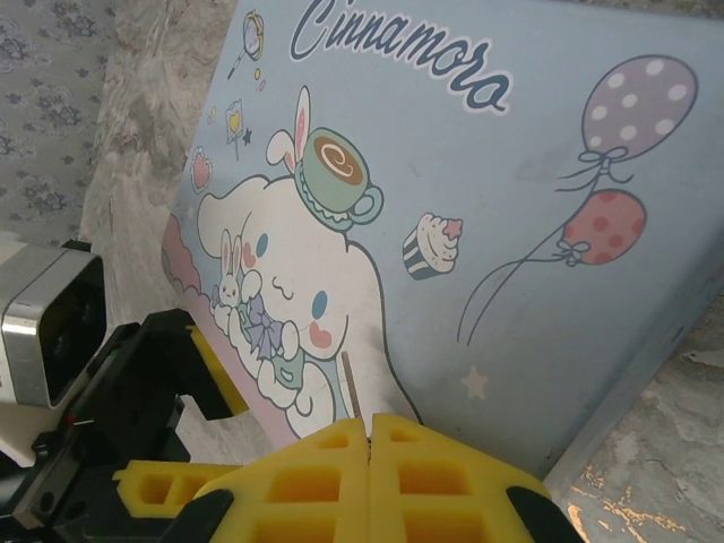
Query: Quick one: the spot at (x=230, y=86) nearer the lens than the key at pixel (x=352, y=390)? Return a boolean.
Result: false
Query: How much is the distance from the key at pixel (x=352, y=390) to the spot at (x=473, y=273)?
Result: 1.7in
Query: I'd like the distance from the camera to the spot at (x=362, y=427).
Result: 3.4in
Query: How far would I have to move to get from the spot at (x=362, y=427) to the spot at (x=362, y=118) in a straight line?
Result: 3.0in
